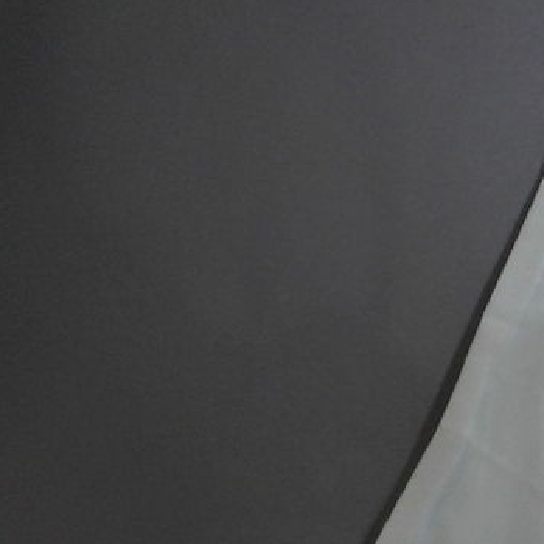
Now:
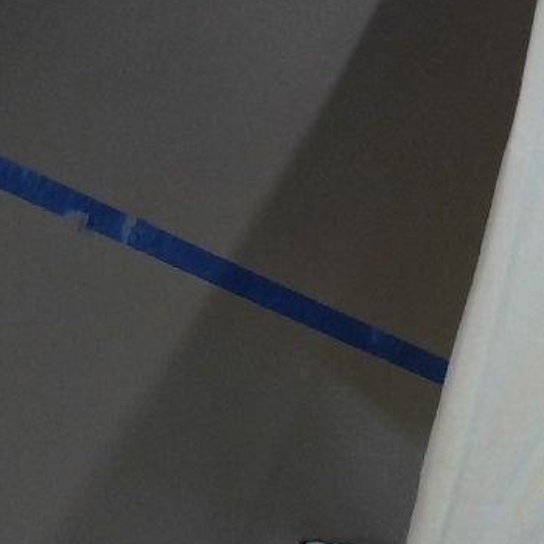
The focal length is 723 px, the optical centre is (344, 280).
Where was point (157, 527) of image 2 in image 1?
out of view
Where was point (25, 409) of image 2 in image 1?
out of view
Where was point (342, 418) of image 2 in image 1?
out of view
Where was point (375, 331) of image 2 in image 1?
out of view
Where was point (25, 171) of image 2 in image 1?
out of view
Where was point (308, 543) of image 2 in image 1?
out of view
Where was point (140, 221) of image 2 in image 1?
out of view
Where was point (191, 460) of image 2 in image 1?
out of view
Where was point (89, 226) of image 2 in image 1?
out of view
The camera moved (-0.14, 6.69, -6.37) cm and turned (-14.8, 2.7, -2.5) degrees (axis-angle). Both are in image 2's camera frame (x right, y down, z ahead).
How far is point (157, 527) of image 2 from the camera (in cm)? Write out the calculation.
In image 1: out of view, so can't triangulate
Depth by eye ≈ 27.2 cm
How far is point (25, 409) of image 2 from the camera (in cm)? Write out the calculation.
In image 1: out of view, so can't triangulate
Depth by eye ≈ 25.4 cm
